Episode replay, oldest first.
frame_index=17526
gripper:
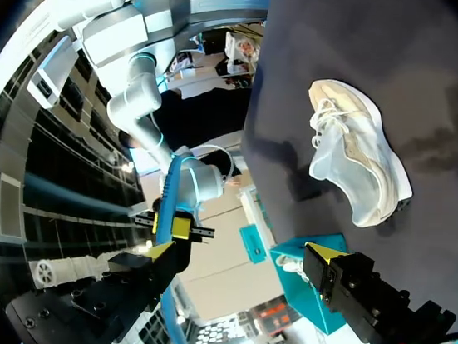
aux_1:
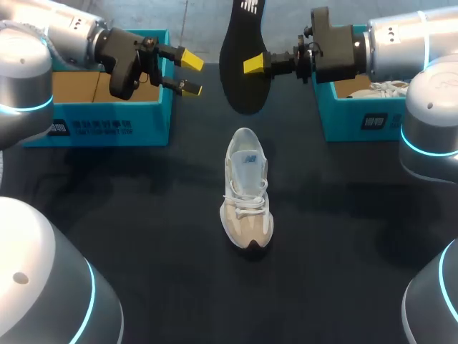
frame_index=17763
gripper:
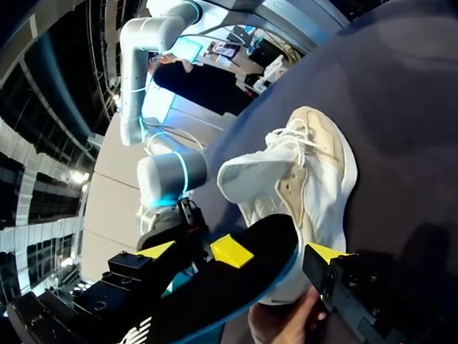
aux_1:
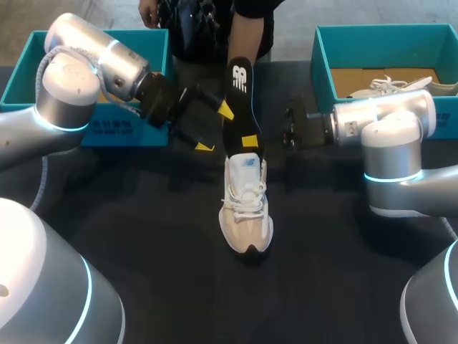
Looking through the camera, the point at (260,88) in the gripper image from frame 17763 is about 7.9 feet away.
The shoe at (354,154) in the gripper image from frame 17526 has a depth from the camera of 0.6 feet.
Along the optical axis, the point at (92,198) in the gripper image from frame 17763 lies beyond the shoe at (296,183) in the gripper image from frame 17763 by 5.2 feet.
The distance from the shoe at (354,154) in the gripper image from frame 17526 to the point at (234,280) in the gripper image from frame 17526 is 8.3 feet.
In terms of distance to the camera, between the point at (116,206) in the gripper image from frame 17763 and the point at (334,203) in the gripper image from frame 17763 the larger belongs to the point at (116,206) in the gripper image from frame 17763.
